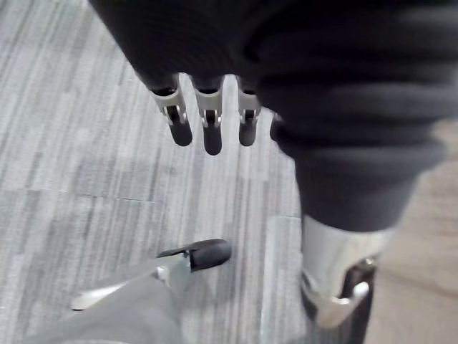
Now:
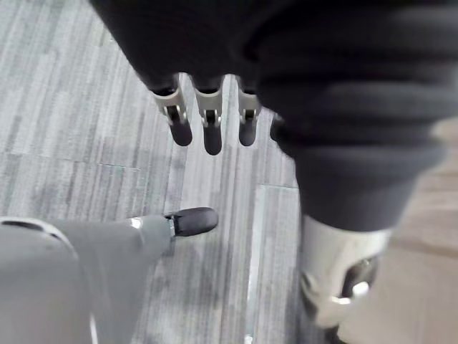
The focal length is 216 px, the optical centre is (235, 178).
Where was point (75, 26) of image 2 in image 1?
[95, 66]
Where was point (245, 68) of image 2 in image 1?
on the gripper
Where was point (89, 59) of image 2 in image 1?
[108, 98]
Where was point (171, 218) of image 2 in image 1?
[186, 252]
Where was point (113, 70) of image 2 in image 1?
[131, 108]
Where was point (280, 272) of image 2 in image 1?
[292, 304]
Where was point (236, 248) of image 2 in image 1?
[249, 280]
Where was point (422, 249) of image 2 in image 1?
[436, 290]
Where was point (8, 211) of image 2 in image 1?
[25, 248]
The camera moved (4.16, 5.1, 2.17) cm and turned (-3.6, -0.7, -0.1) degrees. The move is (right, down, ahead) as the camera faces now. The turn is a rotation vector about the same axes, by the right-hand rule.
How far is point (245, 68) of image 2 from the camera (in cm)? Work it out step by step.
Match in image 1: it moves with the camera, so can't triangulate
Depth ≈ 7.0 cm
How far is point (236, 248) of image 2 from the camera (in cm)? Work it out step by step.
Match in image 1: (249, 280)
Lens distortion: small
With the camera's turn undone = (249, 280) rotated by (3.6, 0.7, 0.1) degrees = (251, 264)
Disparity in y = 264 - 248 = 16 px
Pixels from centre = 264 - 178 = 86 px
Depth = (focal length · move down - pixels from centre · move ahead) / disparity = (216 · 5.1 - 86 · 2.17) / 16 = (1101.6 - 186.62) / 16 = 914.98 / 16 = 57.2 cm
